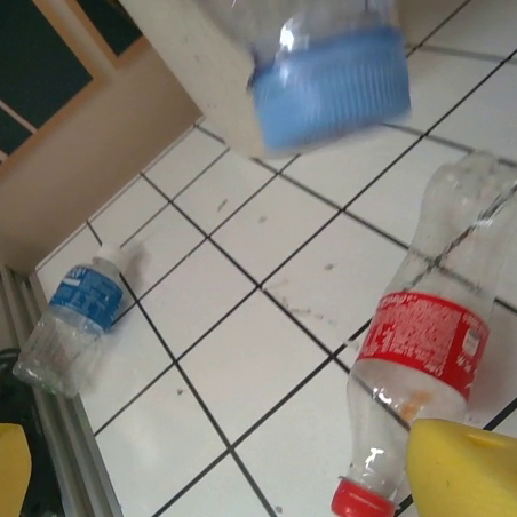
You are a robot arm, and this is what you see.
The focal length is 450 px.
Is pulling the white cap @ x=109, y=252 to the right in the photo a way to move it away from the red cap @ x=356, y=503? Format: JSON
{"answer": "no"}
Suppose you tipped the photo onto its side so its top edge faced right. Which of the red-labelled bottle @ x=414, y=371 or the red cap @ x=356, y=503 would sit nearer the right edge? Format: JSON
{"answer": "the red-labelled bottle"}
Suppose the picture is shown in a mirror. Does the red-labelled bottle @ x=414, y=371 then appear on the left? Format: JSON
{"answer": "yes"}
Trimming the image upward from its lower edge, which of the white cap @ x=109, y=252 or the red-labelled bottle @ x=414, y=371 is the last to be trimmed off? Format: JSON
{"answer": "the white cap"}
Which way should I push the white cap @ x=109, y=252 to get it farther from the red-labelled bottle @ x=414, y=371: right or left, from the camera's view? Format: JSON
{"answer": "left"}
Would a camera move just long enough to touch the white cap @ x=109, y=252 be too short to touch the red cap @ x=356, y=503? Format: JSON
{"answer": "no"}
